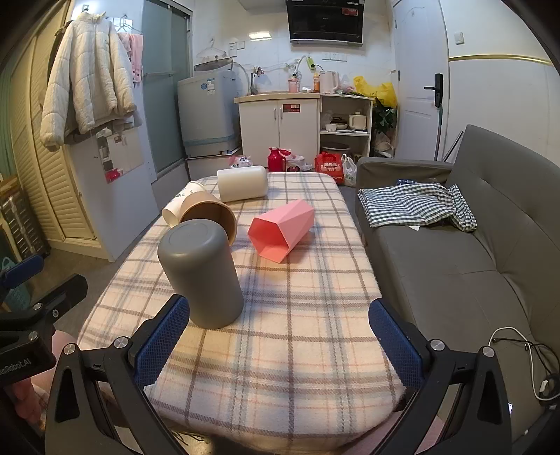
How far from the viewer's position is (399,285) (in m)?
0.52

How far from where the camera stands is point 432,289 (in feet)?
1.54

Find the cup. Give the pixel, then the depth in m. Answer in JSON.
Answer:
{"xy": [201, 271], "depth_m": 0.172}

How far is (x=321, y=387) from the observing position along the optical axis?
0.512 feet

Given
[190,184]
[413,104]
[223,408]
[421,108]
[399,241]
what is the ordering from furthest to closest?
[413,104]
[421,108]
[399,241]
[190,184]
[223,408]

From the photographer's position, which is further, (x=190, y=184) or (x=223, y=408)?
(x=190, y=184)

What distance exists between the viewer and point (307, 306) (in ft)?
0.77

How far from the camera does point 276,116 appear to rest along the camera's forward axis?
66.43 inches

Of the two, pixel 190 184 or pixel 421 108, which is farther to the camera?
pixel 421 108

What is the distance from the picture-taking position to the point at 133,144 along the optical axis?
1.16m

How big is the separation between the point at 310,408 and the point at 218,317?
0.419 feet

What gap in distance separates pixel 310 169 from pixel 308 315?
67.74 inches

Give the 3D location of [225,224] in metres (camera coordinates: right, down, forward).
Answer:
(-0.089, -0.017, 0.341)

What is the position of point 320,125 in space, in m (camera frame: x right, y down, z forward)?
(0.376, -1.021, 1.812)

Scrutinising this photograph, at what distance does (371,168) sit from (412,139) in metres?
0.97

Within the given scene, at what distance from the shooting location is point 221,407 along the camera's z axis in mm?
140

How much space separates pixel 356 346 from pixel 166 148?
1995 mm

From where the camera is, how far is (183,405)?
13.6 centimetres
